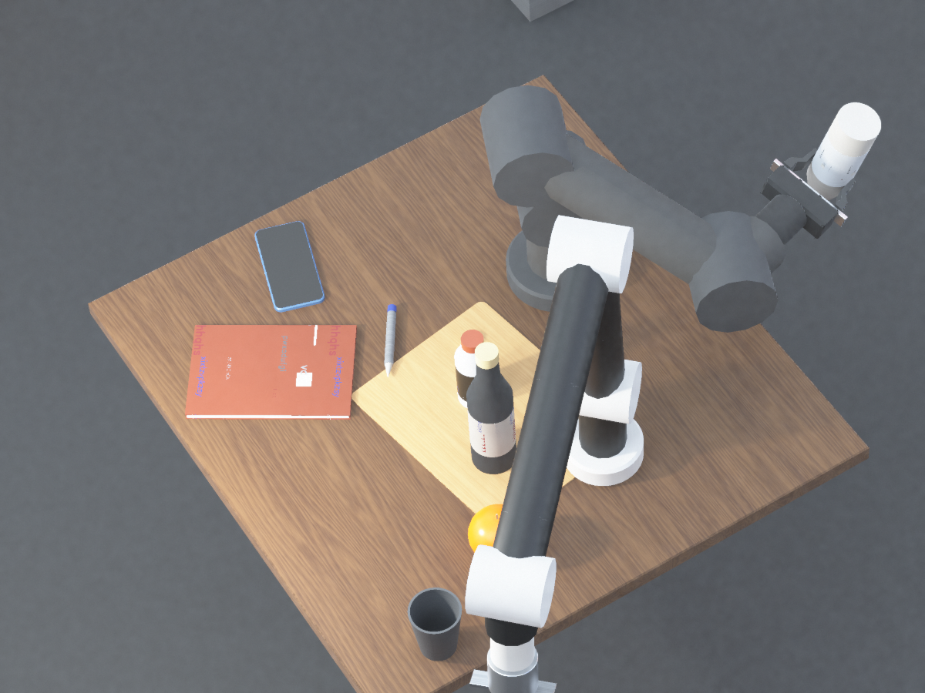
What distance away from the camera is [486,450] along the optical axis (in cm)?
407.8

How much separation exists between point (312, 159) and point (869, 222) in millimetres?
955

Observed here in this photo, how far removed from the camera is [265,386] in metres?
4.216

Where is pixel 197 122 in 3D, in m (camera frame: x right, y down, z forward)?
(-0.460, -0.390, 5.452)

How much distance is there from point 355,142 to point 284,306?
115.0 cm

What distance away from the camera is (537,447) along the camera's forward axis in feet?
11.873

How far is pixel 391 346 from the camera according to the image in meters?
4.241

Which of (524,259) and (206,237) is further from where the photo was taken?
(206,237)

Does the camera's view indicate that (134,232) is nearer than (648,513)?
No

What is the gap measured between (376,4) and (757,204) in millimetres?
813

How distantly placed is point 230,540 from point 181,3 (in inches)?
45.71

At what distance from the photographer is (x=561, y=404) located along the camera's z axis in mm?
3637

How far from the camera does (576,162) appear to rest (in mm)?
4060

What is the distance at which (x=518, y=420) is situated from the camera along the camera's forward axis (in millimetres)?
4172

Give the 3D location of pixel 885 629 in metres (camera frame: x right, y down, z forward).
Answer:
(0.643, 0.431, 4.772)

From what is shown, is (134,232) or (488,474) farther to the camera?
(134,232)

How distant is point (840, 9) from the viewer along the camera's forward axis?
18.160ft
